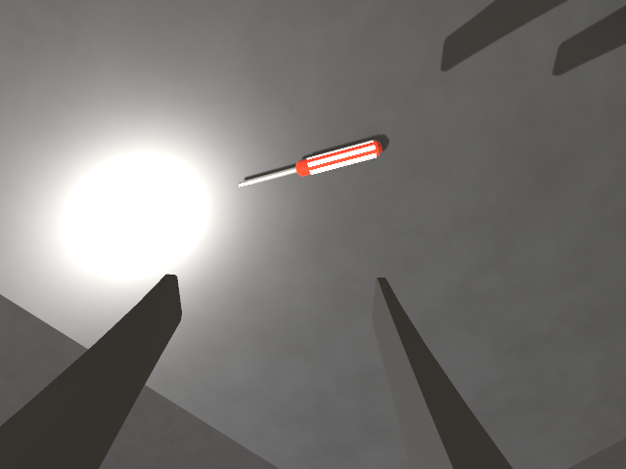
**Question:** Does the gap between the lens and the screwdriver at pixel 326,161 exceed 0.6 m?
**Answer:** no

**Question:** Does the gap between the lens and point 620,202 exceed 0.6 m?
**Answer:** no

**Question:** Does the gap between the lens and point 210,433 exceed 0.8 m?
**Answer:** yes

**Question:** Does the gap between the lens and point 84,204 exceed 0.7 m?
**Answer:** no

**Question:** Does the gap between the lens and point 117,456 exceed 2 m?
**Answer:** no

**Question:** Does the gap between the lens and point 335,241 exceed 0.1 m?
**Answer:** yes

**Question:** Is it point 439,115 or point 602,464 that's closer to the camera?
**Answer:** point 439,115

